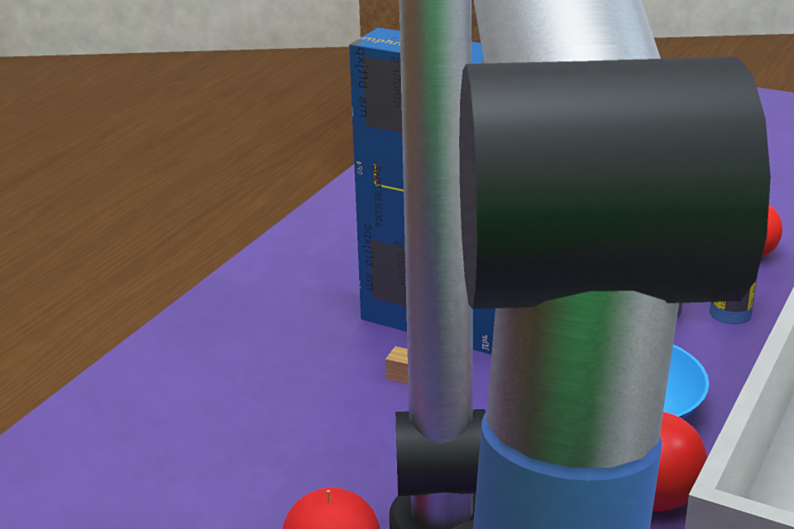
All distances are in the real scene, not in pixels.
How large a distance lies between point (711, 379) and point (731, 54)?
283.8cm

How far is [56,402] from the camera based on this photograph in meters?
1.116

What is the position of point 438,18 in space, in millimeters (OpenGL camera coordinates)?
(27, 159, -762)

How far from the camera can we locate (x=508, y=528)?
322 mm

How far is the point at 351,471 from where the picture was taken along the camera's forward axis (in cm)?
101.8

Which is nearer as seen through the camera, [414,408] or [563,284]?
[563,284]

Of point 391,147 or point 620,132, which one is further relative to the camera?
point 391,147

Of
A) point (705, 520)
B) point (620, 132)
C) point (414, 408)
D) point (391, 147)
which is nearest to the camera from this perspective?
point (620, 132)

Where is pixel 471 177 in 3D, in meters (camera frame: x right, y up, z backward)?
(0.018, 0.021, -0.286)

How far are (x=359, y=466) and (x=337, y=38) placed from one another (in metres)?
3.008

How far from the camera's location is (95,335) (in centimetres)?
237.6

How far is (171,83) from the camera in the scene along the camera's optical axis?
3.627 m

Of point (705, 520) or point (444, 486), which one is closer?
point (705, 520)

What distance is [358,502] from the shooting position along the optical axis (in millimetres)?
886

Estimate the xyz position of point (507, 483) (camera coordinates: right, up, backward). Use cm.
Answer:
(3.0, -5.9, -31.8)

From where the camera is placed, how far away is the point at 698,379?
107.6cm

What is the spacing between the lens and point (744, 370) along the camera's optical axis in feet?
3.734

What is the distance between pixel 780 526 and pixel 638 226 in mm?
568

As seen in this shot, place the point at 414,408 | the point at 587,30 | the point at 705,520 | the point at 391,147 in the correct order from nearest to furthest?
1. the point at 587,30
2. the point at 705,520
3. the point at 414,408
4. the point at 391,147

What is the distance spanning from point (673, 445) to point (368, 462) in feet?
0.865

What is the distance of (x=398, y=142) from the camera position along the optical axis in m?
1.111

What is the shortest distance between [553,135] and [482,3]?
3.38 inches

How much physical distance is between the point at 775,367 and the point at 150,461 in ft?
1.751
